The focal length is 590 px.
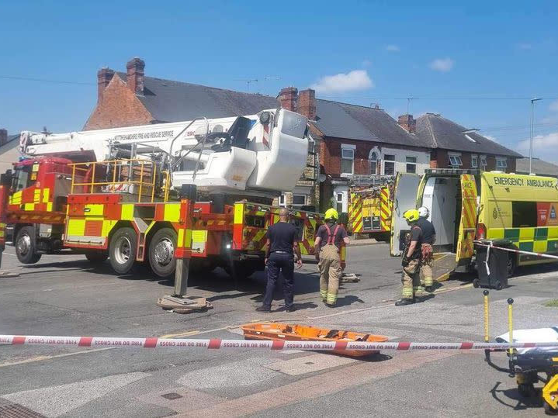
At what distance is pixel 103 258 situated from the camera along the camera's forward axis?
16317mm

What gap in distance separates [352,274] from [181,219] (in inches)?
202

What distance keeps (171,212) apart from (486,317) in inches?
289

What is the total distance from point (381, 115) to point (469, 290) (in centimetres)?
2882

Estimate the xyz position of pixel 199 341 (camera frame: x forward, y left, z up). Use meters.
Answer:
(4.82, 0.65, -1.07)

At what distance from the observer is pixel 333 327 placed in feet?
28.0

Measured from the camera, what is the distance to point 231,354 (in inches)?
271

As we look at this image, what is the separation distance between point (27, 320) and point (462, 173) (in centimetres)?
943

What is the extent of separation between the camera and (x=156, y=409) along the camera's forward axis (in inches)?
200

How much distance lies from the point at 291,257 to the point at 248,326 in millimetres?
2452

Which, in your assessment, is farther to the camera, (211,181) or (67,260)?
(67,260)

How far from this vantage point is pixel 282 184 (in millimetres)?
12455

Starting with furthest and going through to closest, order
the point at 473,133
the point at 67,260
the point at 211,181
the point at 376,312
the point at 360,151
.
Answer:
the point at 473,133 > the point at 360,151 > the point at 67,260 > the point at 211,181 > the point at 376,312

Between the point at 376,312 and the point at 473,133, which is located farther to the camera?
the point at 473,133

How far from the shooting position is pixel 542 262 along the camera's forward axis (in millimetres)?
15215

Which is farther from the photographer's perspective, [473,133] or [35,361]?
[473,133]

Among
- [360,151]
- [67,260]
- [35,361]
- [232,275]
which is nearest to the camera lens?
[35,361]

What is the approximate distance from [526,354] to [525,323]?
3.87 meters

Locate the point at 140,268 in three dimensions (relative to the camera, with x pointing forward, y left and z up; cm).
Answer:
(1497, 346, -150)

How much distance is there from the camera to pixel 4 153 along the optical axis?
51018mm

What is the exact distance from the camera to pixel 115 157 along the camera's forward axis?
1448 cm

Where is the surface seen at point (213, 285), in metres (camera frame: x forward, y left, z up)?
(12.98, 1.42, -1.66)

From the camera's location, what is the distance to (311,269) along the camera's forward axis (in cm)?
1628
